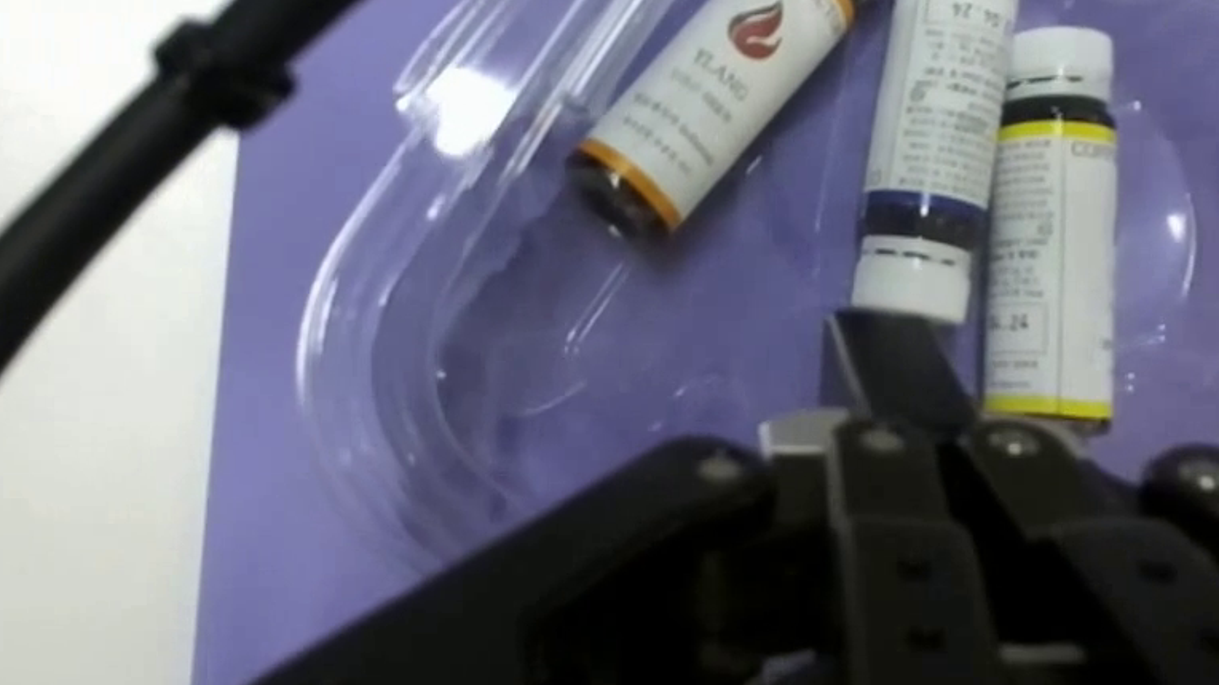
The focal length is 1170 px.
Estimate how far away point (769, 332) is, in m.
0.232
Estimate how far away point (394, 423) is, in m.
0.216
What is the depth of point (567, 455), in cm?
22.1
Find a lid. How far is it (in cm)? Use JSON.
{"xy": [1060, 66], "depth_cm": 23.1}
